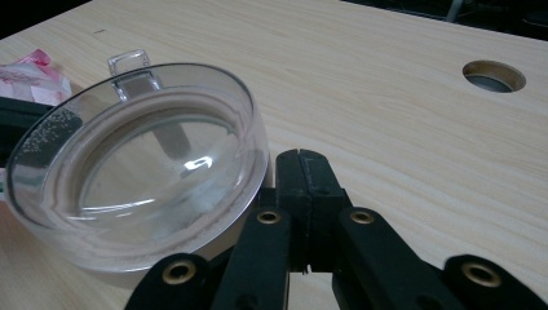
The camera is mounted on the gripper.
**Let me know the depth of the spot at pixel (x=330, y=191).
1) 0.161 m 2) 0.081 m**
2

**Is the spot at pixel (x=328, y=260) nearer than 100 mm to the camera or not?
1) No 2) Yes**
2

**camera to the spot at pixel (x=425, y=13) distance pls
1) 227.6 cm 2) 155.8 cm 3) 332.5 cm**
2

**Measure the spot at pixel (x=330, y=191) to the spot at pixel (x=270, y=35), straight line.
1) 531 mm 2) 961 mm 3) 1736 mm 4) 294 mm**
4

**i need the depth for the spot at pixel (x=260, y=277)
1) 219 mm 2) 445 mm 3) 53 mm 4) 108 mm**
3

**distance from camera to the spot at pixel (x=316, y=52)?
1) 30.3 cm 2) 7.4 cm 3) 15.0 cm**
1

